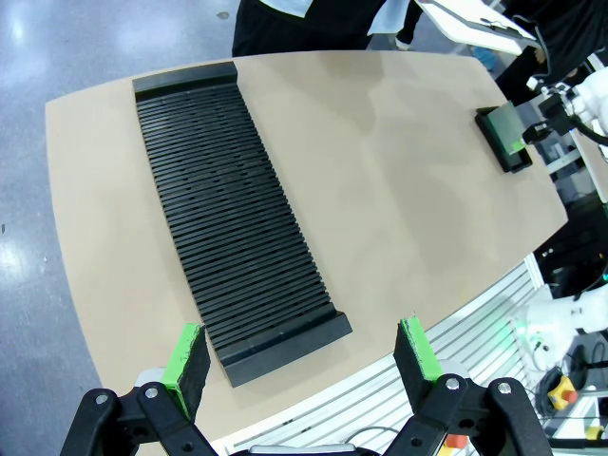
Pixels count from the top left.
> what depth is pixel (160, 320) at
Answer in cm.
41.3 centimetres
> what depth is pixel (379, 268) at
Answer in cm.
55.6 centimetres
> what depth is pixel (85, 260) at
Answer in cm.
40.7 centimetres
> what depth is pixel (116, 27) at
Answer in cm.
155.6 centimetres
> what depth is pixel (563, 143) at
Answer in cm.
172.3 centimetres
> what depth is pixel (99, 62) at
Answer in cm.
145.7 centimetres
